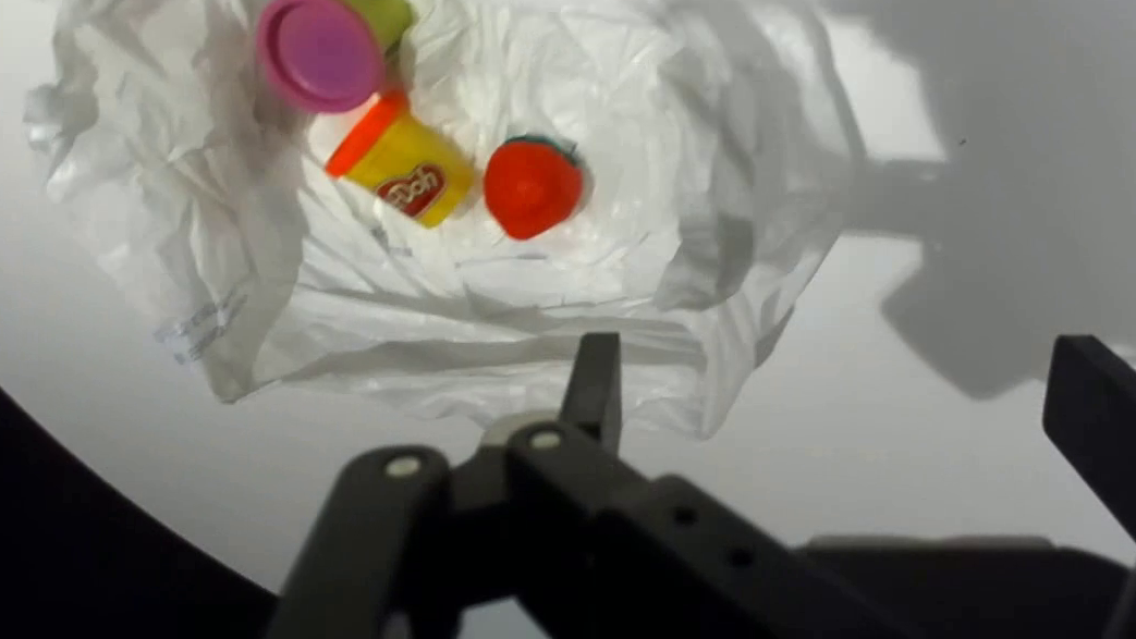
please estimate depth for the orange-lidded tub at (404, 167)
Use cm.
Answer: The camera is 37.1cm from the orange-lidded tub at (404, 167).
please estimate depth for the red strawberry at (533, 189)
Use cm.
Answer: The camera is 37.1cm from the red strawberry at (533, 189).
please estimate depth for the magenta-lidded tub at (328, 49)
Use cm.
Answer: The camera is 33.1cm from the magenta-lidded tub at (328, 49).
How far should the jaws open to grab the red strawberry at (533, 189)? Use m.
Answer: I'd say 0.046m.
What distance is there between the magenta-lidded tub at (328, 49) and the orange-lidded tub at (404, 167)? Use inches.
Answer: About 2.4in, straight-line.
